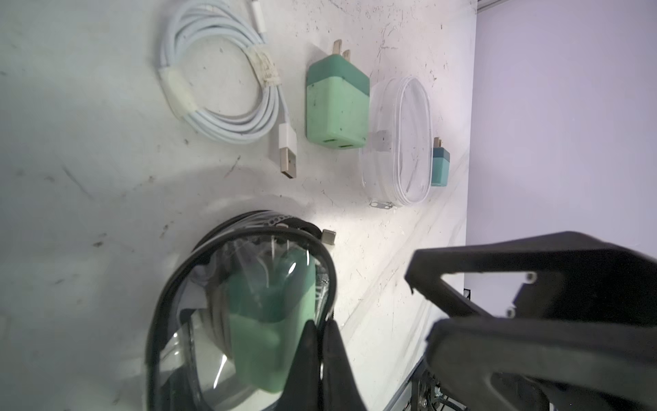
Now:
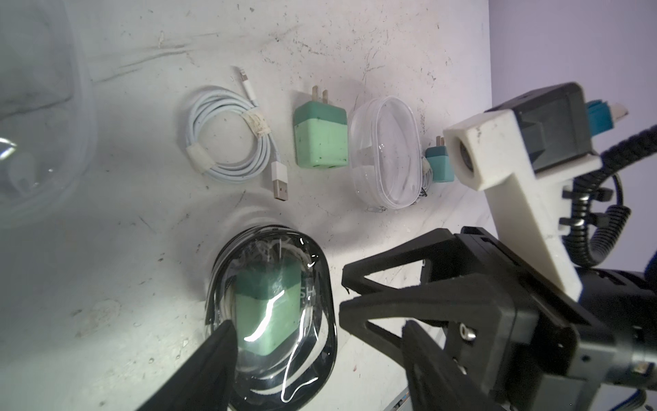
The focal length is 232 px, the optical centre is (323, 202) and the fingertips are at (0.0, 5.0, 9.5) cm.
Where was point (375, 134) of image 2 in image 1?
[397, 115]
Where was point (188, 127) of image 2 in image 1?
[166, 39]
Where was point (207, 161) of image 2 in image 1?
[191, 100]
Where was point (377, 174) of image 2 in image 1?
[394, 164]
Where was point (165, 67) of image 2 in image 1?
out of view
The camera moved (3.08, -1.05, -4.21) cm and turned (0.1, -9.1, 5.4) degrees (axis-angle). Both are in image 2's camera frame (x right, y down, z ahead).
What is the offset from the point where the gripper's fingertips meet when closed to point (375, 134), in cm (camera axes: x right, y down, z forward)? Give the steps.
In image 1: (397, 115)
Lens distortion: small
Without the rotation = (397, 115) rotated by (-0.1, 9.1, -5.4) degrees = (431, 101)
Parallax in x = 431 - 375 = 56 px
Pixels from centre = 431 - 323 = 108 px
Depth = (focal length * move right - pixels from centre * move ahead) / parallax = (232 * 3.08 - 108 * (-4.21)) / 56 = (714.56 - (-454.68)) / 56 = 1169.24 / 56 = 20.9 cm
Right of the camera ≈ 4.7 cm
Down from the camera ≈ -5.8 cm
From the fingertips = (right, down, depth) - fingertips = (4.7, -5.8, 20.9) - (0.0, 5.0, 9.5) = (4.7, -10.8, 11.4) cm
Between the fingers? no
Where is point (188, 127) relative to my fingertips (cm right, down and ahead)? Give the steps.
In image 1: (166, 39)
Lens distortion: small
Without the rotation = (166, 39) rotated by (-0.1, 9.1, -5.4) degrees = (202, 67)
Parallax in y = 67 - 127 = -60 px
Pixels from centre = 67 - 202 = -135 px
Depth = (focal length * move down - pixels from centre * move ahead) / parallax = (232 * (-1.05) - (-135) * (-4.21)) / (-60) = (-243.6 - 568.35) / (-60) = -811.95 / (-60) = 13.5 cm
Right of the camera ≈ -7.9 cm
Down from the camera ≈ -4.1 cm
From the fingertips = (right, down, depth) - fingertips = (-7.9, -4.1, 13.5) - (0.0, 5.0, 9.5) = (-7.9, -9.1, 4.0) cm
Between the fingers? no
